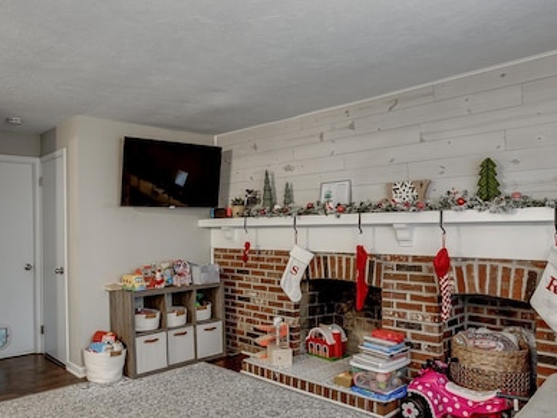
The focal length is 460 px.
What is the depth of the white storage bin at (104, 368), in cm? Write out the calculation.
Endpoints: (83, 364), (124, 364)
Real span: about 33.6 cm
Apparent span = 124 - 83 = 41 px
Distance from the camera = focal length * real span / apparent span = 460 * 33.6 / 41 = 377.0 cm
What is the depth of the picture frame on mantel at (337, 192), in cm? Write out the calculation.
Endpoints: (320, 192), (351, 192)
Real span: about 25.9 cm
Apparent span = 351 - 320 = 31 px
Distance from the camera = focal length * real span / apparent span = 460 * 25.9 / 31 = 384.3 cm
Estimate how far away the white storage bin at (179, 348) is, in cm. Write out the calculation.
Endpoints: (181, 327), (181, 363)
Real span: about 32.9 cm
Apparent span = 363 - 327 = 36 px
Distance from the camera = focal length * real span / apparent span = 460 * 32.9 / 36 = 420.4 cm
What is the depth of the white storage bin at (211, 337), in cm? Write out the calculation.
Endpoints: (210, 322), (210, 357)
Real span: about 34.4 cm
Apparent span = 357 - 322 = 35 px
Distance from the camera = focal length * real span / apparent span = 460 * 34.4 / 35 = 452.1 cm
